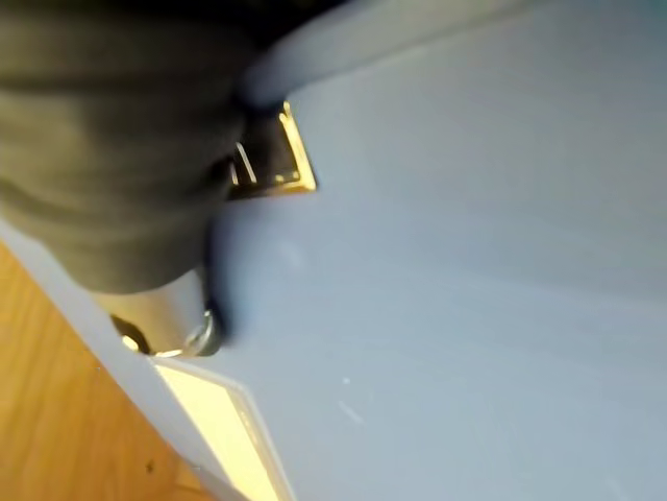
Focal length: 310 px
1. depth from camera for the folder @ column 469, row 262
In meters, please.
0.081 m
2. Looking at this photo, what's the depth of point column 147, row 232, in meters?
0.079 m
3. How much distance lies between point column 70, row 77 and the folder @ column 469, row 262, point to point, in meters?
0.089 m
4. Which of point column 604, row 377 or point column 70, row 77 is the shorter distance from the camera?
Point column 70, row 77
